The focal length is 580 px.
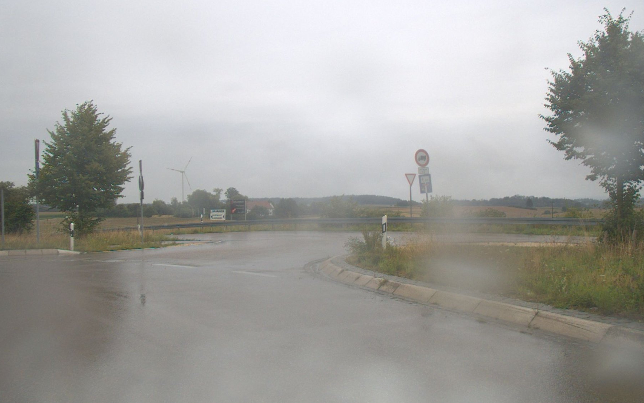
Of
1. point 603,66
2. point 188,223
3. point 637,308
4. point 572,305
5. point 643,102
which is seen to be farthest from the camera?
point 188,223

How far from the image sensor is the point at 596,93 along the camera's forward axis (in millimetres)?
14783

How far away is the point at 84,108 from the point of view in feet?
92.9

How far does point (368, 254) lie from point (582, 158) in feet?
24.1

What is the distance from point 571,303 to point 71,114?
25901 mm

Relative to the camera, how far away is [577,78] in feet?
50.5

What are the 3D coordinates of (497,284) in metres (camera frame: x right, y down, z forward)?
(2.68, 1.20, 8.88)

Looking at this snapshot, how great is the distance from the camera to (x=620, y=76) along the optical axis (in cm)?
1452

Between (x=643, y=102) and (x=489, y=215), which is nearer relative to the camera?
(x=643, y=102)

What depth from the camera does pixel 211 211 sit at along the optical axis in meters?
42.8

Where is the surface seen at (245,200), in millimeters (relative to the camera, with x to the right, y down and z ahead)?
(-5543, -112, 41843)

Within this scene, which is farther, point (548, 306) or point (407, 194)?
point (407, 194)

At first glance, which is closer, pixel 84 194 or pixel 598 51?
pixel 598 51

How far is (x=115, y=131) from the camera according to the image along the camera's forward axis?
1099 inches

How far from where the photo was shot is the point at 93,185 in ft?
87.9

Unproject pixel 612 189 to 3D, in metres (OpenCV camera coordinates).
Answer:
(7.75, -0.30, 15.49)

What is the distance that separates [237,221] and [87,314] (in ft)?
111

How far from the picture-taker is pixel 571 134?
16.1 meters

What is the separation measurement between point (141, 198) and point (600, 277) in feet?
64.5

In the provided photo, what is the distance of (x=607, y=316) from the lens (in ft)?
22.2

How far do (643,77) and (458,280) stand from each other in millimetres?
8460

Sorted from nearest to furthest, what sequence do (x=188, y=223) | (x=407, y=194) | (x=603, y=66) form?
1. (x=603, y=66)
2. (x=407, y=194)
3. (x=188, y=223)

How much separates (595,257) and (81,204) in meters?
23.6
